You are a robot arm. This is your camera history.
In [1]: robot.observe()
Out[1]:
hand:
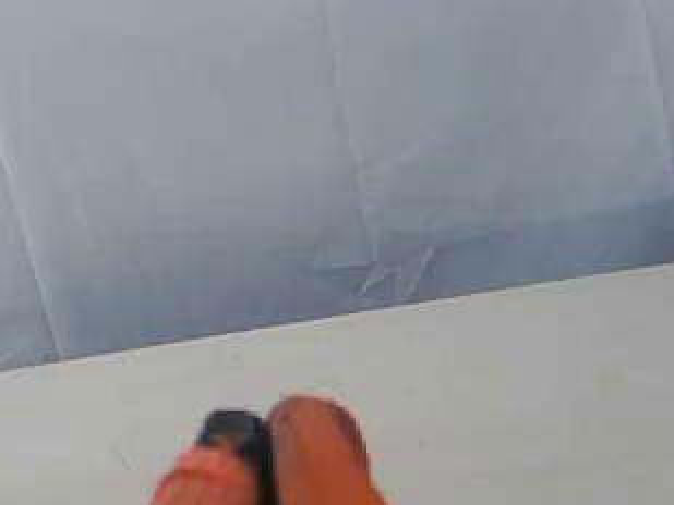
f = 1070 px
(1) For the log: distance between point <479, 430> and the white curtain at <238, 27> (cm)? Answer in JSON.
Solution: {"answer_cm": 26.7}
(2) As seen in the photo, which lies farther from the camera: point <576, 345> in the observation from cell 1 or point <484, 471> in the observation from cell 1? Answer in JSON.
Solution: {"answer": "point <576, 345> in the observation from cell 1"}
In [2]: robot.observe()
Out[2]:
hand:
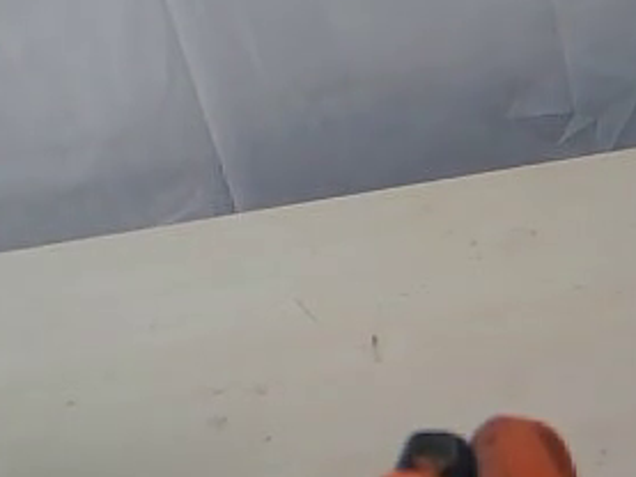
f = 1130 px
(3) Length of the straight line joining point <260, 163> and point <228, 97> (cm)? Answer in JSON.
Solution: {"answer_cm": 4.5}
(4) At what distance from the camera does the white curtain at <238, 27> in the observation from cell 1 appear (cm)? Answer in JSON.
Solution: {"answer_cm": 61.3}
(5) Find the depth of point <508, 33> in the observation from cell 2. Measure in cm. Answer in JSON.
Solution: {"answer_cm": 62.0}
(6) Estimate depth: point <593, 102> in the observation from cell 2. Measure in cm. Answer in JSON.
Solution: {"answer_cm": 62.9}
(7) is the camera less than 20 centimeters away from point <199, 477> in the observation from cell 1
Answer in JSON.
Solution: {"answer": true}
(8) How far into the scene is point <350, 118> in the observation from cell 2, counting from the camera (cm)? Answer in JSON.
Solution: {"answer_cm": 66.3}
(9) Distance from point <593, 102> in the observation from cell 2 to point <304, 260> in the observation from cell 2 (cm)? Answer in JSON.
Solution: {"answer_cm": 19.1}
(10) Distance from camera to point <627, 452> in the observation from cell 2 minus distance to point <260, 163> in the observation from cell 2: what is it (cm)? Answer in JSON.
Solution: {"answer_cm": -29.8}
